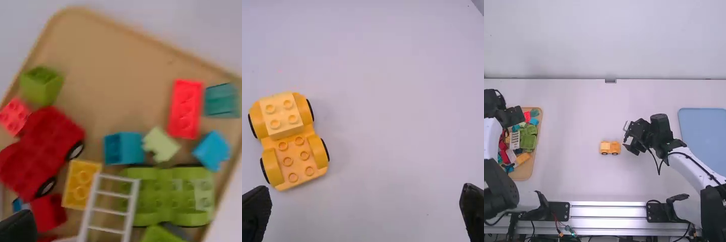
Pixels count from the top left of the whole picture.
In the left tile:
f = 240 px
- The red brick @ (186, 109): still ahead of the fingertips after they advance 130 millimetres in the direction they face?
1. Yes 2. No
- 1
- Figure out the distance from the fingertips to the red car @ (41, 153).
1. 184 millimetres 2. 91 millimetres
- 1
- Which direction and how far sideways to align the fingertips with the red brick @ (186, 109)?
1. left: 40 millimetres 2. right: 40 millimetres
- 2
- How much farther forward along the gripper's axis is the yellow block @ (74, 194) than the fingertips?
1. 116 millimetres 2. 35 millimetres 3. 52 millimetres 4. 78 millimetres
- 1
